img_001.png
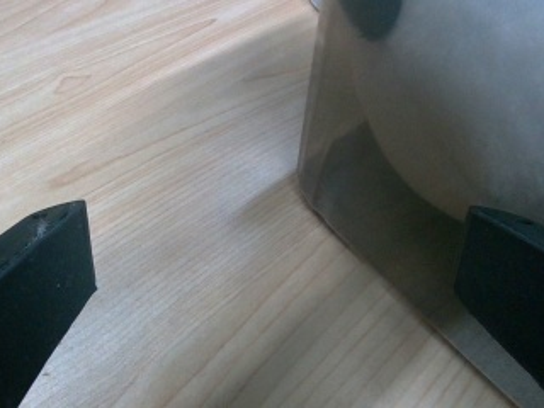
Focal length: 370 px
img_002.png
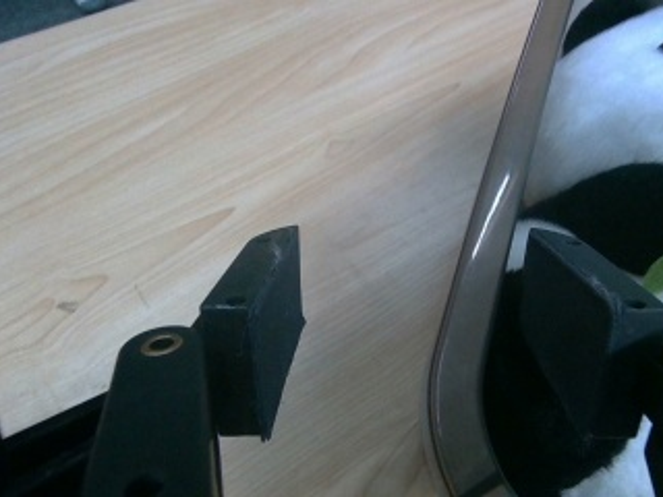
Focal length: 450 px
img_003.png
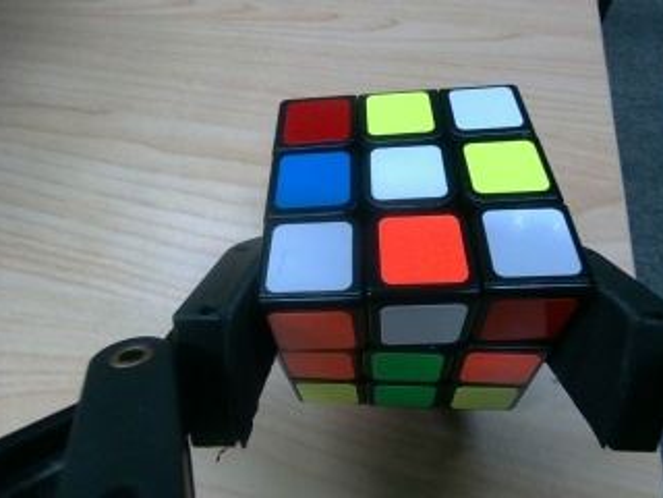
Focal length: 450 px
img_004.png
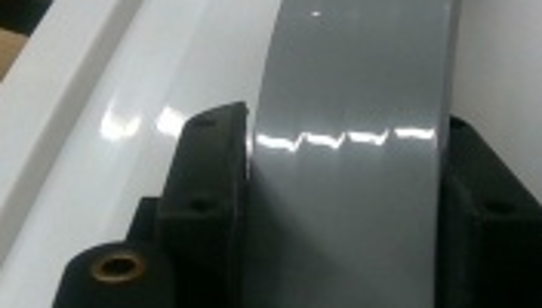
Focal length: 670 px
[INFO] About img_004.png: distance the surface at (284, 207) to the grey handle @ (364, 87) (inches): 0.8
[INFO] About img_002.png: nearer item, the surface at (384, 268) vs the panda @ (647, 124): panda @ (647, 124)
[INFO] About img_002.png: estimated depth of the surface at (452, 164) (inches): 10.6
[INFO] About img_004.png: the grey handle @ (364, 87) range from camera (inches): 3.6
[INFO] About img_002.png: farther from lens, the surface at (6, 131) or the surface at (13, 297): surface at (6, 131)
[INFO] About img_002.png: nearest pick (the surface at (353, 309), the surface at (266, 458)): surface at (266, 458)
